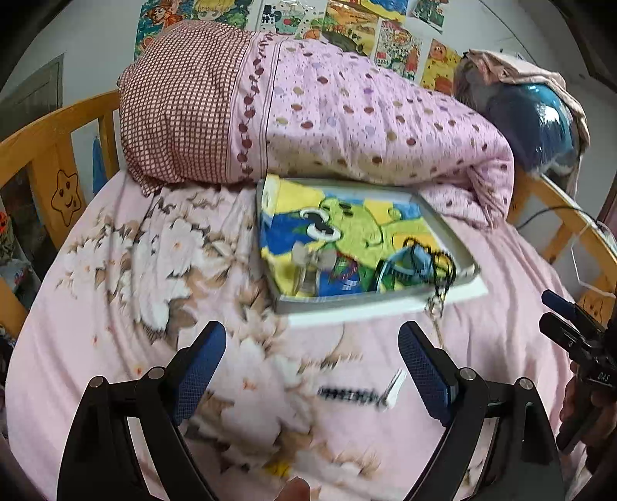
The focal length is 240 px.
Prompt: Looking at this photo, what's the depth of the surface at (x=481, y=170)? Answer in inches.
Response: 17.0 in

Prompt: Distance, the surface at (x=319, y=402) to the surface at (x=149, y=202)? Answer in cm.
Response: 40.3 cm

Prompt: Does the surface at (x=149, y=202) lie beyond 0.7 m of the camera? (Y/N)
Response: N

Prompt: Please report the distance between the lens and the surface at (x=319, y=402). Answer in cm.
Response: 19.0 cm

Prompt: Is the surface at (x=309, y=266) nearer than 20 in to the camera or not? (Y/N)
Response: Y

